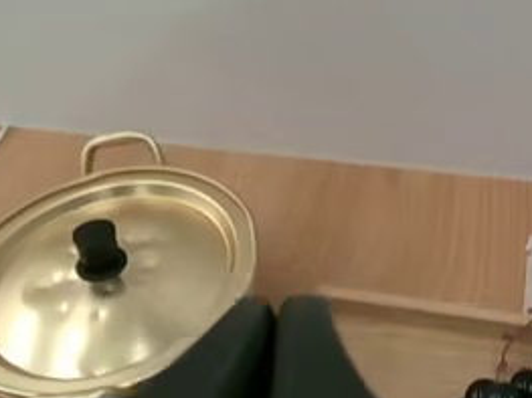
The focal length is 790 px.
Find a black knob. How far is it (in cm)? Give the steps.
Pixel: (102, 261)
Edges: (98, 221), (102, 279)
Span in the image = √((102 − 98)² + (279 − 221)²) = 58 px
True span ≈ 3.2 cm
Distance from the camera = focal length × true span ÷ span in the image = 790 × 3.2 ÷ 58 = 43.6 cm
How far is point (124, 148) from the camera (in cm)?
64.4
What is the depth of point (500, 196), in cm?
57.4
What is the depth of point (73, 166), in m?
0.626
